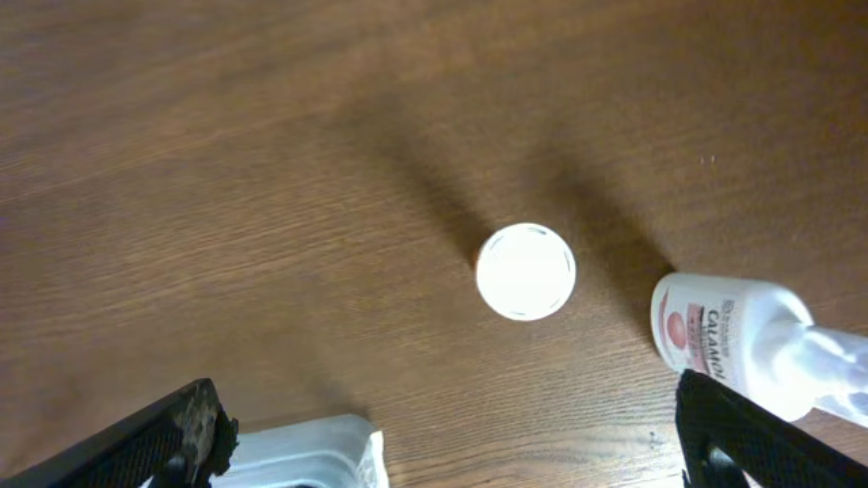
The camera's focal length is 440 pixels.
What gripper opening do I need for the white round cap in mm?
Somewhere near 36 mm.

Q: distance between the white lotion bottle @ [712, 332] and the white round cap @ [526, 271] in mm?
It comes to 122 mm.

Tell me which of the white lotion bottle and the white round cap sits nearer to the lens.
Closer: the white round cap

